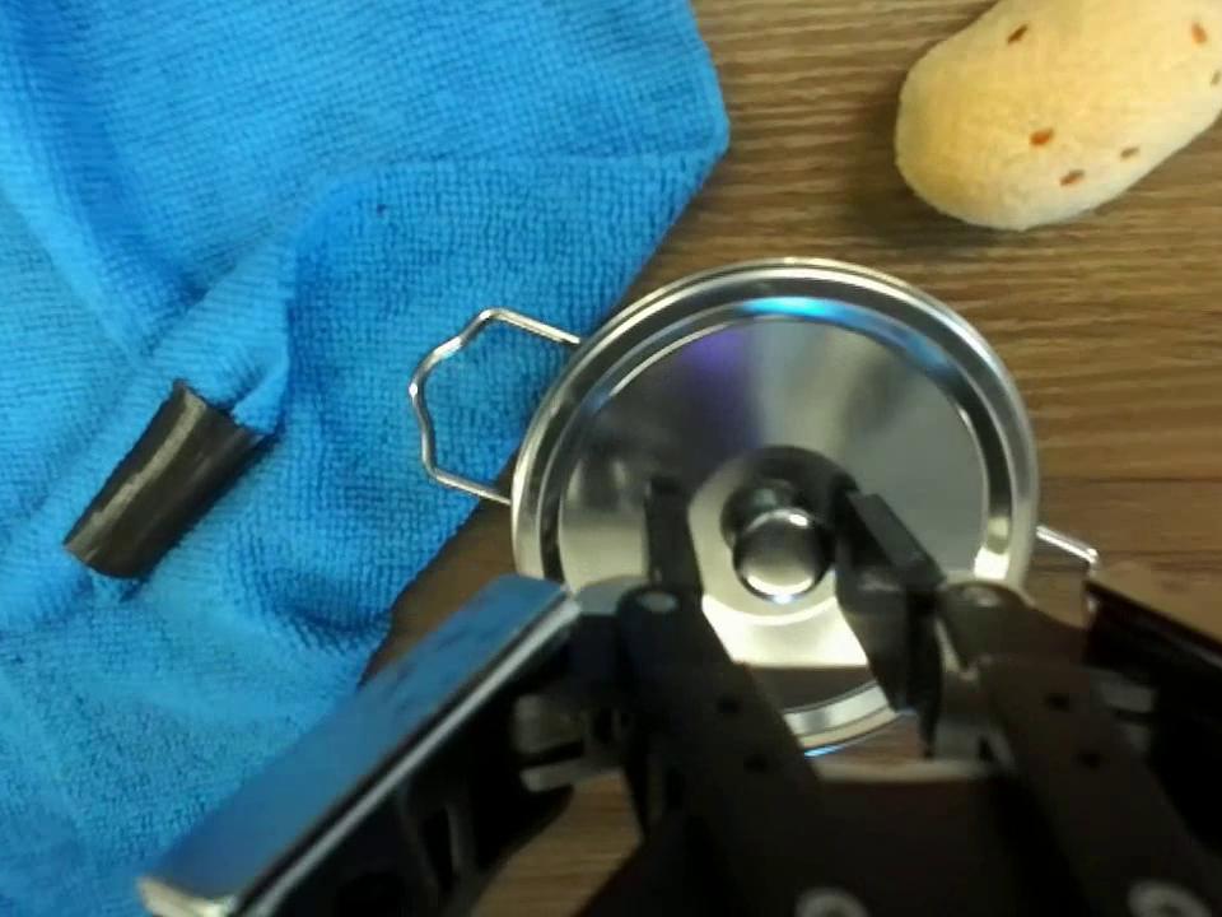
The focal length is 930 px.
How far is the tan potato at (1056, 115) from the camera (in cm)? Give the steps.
Physical size: about 5.4 cm
Opposite edges: (896, 115), (1220, 115)
Size in the image = 1220 - 896 = 324 px
Distance from the camera = focal length * physical size / size in the image = 930 * 5.4 / 324 = 15.5 cm
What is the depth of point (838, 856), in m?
0.08
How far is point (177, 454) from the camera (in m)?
0.19
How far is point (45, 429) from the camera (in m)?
0.20
